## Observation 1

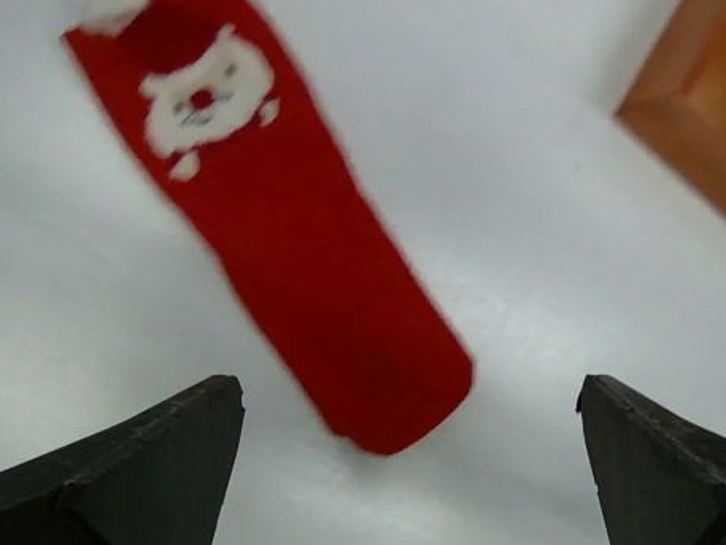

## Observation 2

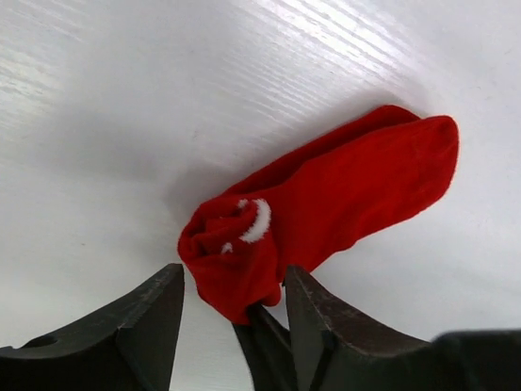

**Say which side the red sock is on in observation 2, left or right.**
Right.

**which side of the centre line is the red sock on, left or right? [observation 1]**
Left.

